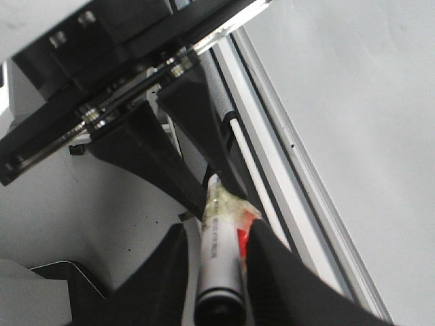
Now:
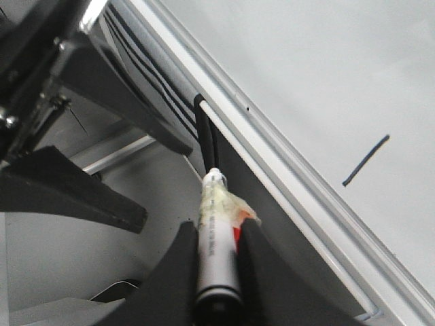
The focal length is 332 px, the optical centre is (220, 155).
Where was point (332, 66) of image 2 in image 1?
[417, 141]
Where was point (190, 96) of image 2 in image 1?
[223, 110]
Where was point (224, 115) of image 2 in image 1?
[258, 142]
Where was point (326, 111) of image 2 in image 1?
[388, 180]
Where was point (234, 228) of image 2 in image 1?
moved
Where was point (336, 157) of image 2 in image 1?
[376, 226]
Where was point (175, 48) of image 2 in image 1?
[229, 60]
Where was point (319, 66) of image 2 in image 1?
[402, 136]
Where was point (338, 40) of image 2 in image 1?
out of view
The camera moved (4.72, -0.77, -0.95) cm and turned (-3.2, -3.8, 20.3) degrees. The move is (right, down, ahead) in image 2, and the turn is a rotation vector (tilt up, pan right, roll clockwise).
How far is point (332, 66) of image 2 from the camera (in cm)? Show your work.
Match in image 1: (417, 141)
Lens distortion: small
Without the rotation = (417, 141) rotated by (3.2, 3.8, -20.3) degrees = (428, 47)
Parallax in x = 428 - 332 = 96 px
Pixels from centre = 428 - 220 = 208 px
Depth = (focal length * move right - pixels from centre * move ahead) / parallax = (332 * 4.72 - 208 * (-0.95)) / 96 = (1567.04 - (-197.6)) / 96 = 1764.64 / 96 = 18.4 cm
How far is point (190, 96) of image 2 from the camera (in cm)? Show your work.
Match in image 1: (223, 110)
Lens distortion: small
Without the rotation = (223, 110) rotated by (3.2, 3.8, -20.3) degrees = (225, 89)
Parallax in x = 225 - 190 = 35 px
Pixels from centre = 225 - 220 = 5 px
Depth = (focal length * move right - pixels from centre * move ahead) / parallax = (332 * 4.72 - 5 * (-0.95)) / 35 = (1567.04 - (-4.75)) / 35 = 1571.79 / 35 = 44.9 cm
